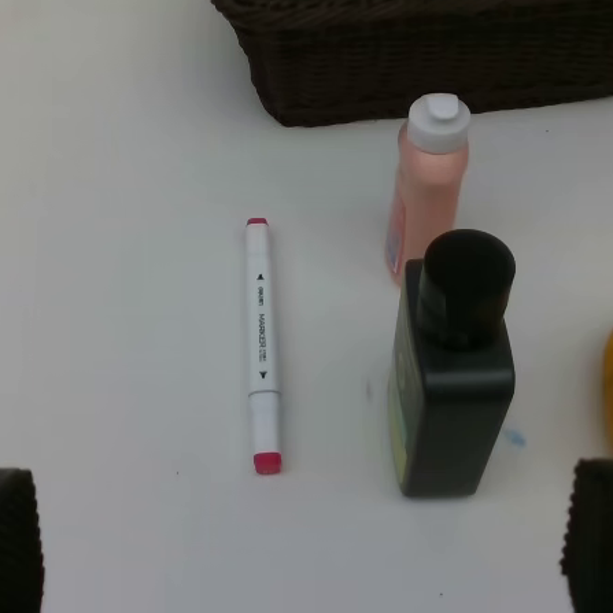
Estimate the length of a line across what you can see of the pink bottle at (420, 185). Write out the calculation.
Real size ≈ 3.1 cm
Endpoints: (395, 183), (458, 190)
Size in pixels = √((458 - 395)² + (190 - 183)²) = 63 px
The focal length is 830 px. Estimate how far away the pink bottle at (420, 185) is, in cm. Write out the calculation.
Depth = focal length × real size / size in pixels = 830 × 3.1 / 63 = 40.8 cm
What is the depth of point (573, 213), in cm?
48.5
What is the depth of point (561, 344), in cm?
43.0
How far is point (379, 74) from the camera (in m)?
0.492
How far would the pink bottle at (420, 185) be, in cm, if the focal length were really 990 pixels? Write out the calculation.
Depth = focal length × real size / size in pixels = 990 × 3.1 / 63 = 48.7 cm
